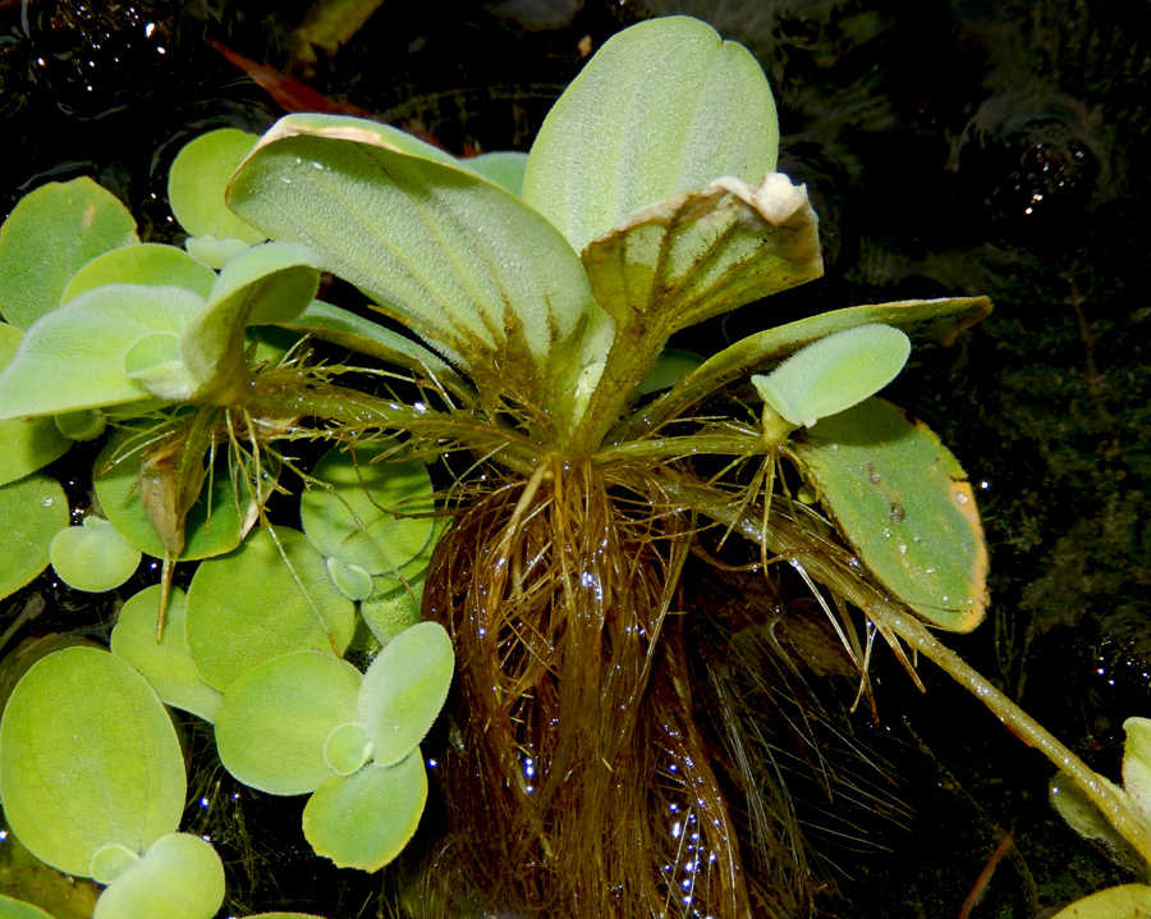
Hey, how wide's the rosette of leaves near 342,740 (centimeters)? Round it. 3 cm
Give me the longest visible dimension of the green stem near 389,417. In centimeters, please. Round it. 4 cm
Checking: how far is the pale green leaf near 434,251 from my camera right now (centimeters)? Round it. 16 cm
Quick check: width of the small round green leaf near 902,508 (centimeters)? Round it. 2 cm
What distance is there between the green stem near 389,417 and the rosette of leaves near 342,740 (centimeters)? Round it. 4 cm
For the log: distance between the pale green leaf near 434,251 and the small round green leaf near 902,508 (centimeters)? Round it. 7 cm
